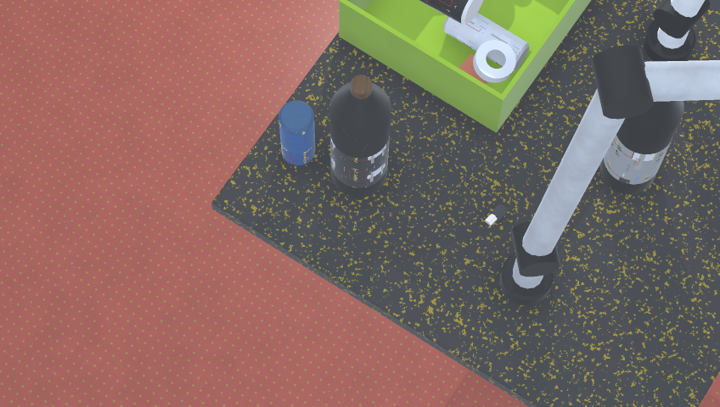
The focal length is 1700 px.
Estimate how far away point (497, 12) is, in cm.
274.8
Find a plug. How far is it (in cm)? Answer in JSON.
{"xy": [496, 214], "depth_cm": 260.4}
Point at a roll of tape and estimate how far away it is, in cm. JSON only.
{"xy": [498, 51], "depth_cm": 264.7}
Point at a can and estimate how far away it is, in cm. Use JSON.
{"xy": [297, 132], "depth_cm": 252.6}
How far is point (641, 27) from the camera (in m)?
2.743
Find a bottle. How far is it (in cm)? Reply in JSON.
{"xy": [359, 137], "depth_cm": 241.7}
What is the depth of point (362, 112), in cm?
238.4
